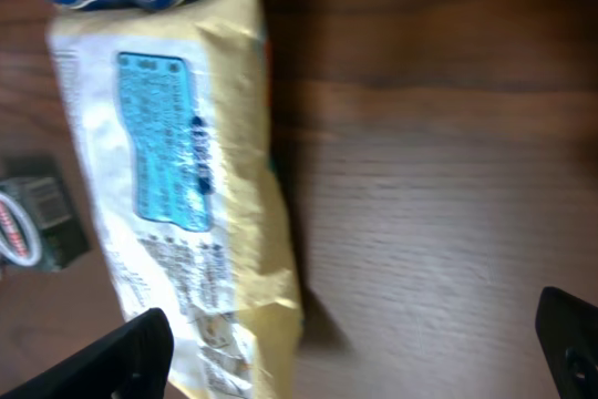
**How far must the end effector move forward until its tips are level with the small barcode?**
About 13.4 cm.

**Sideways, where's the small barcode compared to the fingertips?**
19.0 cm to the left.

